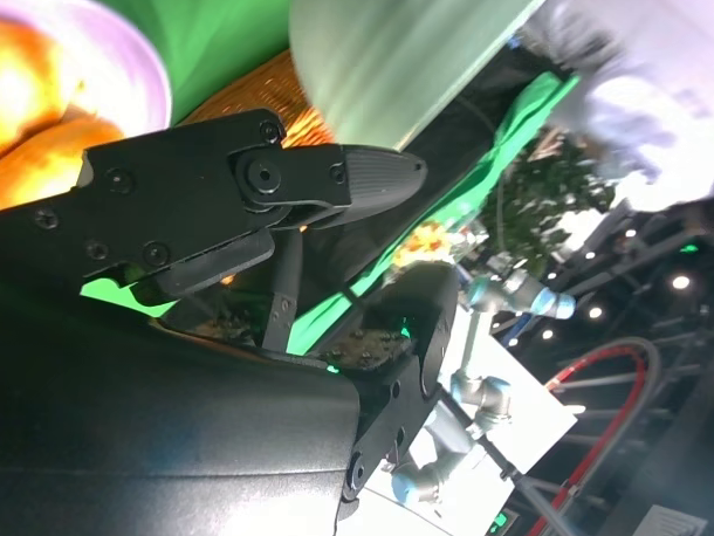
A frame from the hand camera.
So how far away from us is the spot at [131, 126] in this picture?
[A] 60 centimetres
[B] 32 centimetres
[C] 113 centimetres
[D] 213 centimetres
Answer:
[B] 32 centimetres
If I'm looking through this camera, how far away is the spot at [18, 98]?
[A] 22 centimetres
[B] 14 centimetres
[C] 56 centimetres
[D] 35 centimetres
Answer:
[A] 22 centimetres
What's the depth of the spot at [458, 417] in this frame?
[A] 62 centimetres
[B] 94 centimetres
Answer:
[B] 94 centimetres
I need to know which of the spot at [452, 439] and the spot at [534, 267] is farther from the camera.
[A] the spot at [452, 439]
[B] the spot at [534, 267]
Answer:
[B] the spot at [534, 267]
